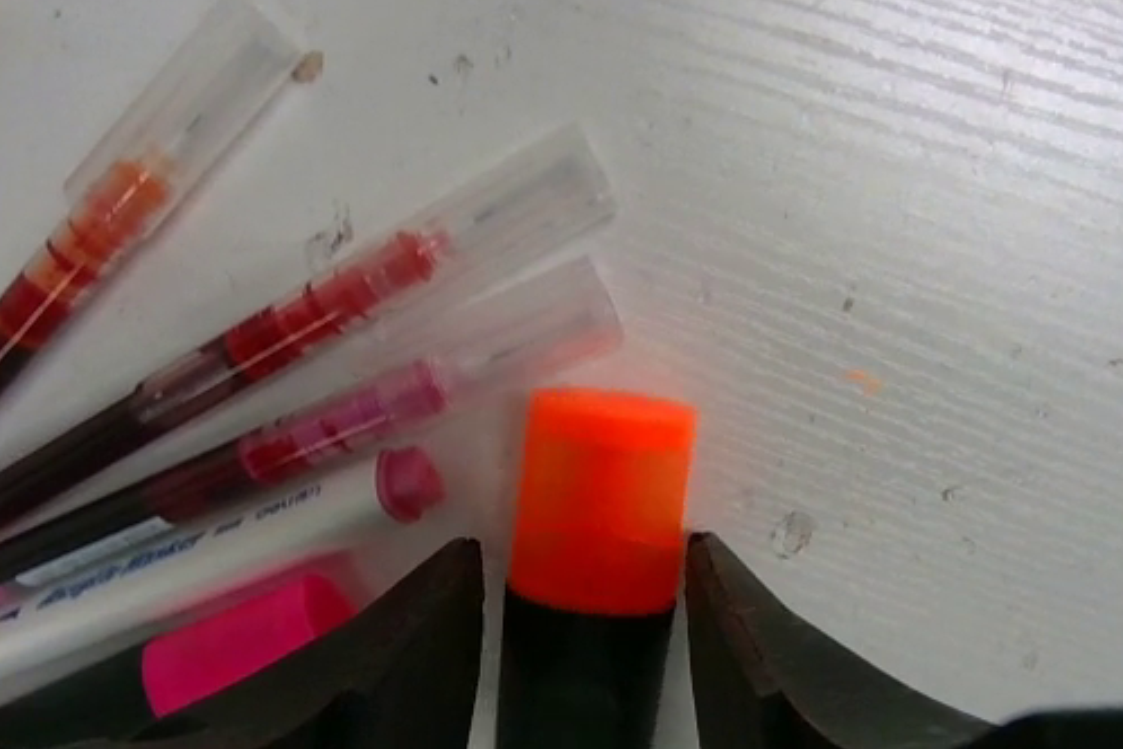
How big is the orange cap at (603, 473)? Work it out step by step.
True span ≈ 3.4 cm
Endpoints: (589, 611), (612, 392)
Apparent span = √((612 - 589)² + (611 - 392)²) = 220 px
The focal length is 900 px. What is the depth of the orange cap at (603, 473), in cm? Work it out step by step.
Distance from the camera = focal length × true span / apparent span = 900 × 3.4 / 220 = 13.9 cm
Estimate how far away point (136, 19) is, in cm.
13.9
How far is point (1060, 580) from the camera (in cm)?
14.9
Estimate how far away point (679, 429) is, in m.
0.140
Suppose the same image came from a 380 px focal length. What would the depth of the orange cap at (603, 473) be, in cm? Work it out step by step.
Distance from the camera = focal length × true span / apparent span = 380 × 3.4 / 220 = 5.9 cm
